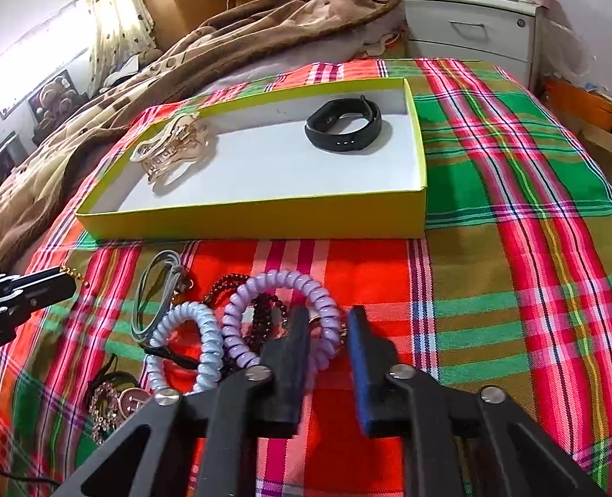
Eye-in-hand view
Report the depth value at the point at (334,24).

About 60.9 cm

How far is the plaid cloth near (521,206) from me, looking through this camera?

About 14.2 cm

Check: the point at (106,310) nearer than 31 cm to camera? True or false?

True

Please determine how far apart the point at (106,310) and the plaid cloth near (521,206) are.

About 27.8 cm

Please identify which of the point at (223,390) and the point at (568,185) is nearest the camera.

The point at (223,390)

